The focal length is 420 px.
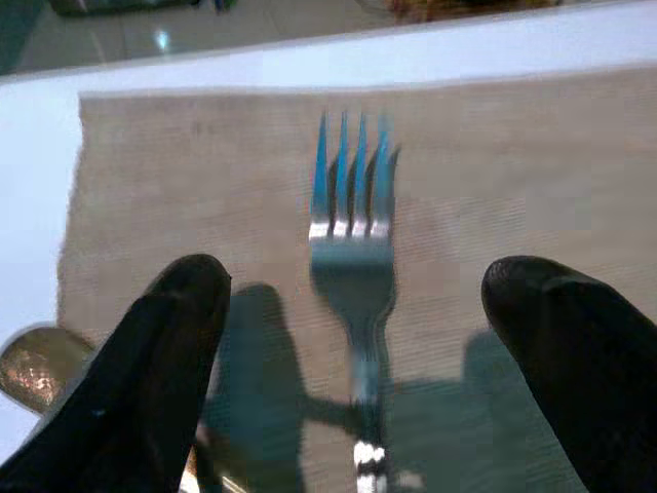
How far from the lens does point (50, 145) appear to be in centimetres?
13.8

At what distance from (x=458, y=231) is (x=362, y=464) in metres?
0.07

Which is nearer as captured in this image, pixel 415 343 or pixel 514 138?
pixel 415 343

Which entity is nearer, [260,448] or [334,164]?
[260,448]

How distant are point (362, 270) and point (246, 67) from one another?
0.343ft

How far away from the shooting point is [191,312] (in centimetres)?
7.6

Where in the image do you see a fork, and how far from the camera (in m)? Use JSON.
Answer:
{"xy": [354, 232], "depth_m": 0.123}

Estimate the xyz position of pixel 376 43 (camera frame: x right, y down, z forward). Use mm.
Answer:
(21, -90, 185)

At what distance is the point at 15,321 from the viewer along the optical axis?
0.11m

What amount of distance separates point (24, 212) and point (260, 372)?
0.09m

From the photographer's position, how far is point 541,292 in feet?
0.26

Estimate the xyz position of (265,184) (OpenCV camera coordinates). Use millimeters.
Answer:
(-21, -19, 135)

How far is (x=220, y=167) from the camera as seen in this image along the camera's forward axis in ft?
0.45

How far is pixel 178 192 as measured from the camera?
5.20 inches

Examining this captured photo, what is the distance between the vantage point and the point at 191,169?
13.7 cm

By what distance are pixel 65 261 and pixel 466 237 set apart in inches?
4.65

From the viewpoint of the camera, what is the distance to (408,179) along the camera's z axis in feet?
0.46
